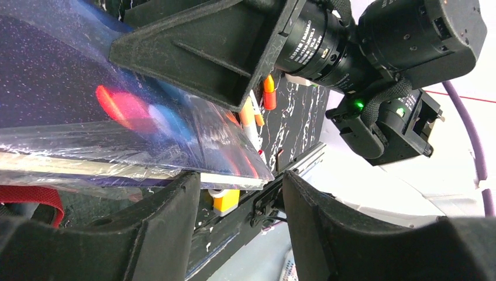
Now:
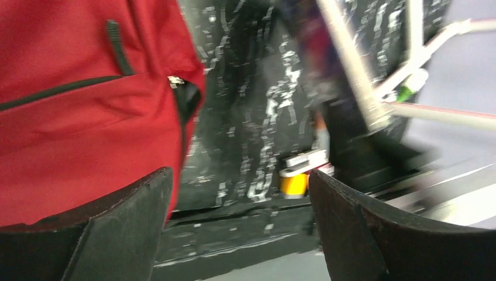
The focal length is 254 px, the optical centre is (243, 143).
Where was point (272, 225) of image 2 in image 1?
[209, 242]
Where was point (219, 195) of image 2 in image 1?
hidden
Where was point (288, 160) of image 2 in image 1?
hidden
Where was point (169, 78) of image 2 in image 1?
out of view
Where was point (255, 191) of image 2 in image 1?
hidden
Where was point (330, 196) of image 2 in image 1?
on the gripper
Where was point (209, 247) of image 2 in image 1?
out of view
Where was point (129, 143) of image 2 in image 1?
out of view
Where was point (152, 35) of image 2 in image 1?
out of view
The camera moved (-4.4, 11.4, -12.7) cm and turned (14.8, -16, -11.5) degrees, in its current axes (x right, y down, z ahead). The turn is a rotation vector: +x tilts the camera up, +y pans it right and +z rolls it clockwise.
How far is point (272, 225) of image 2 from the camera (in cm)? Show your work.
Same point in image 1: (209, 242)
Lens distortion: small
Without the rotation = (209, 242) rotated by (-14.8, 16, 11.5) degrees = (251, 323)
Disparity in y = 323 - 225 = 98 px
Pixels from centre = 323 - 143 = 180 px
Depth = (focal length * move down - pixels from centre * move ahead) / disparity = (254 * 11.4 - 180 * (-12.7)) / 98 = (2895.6 - (-2286)) / 98 = 5181.6 / 98 = 52.9 cm
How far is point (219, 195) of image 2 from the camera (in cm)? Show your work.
Same point in image 1: hidden, so can't triangulate
Depth: about 42.4 cm
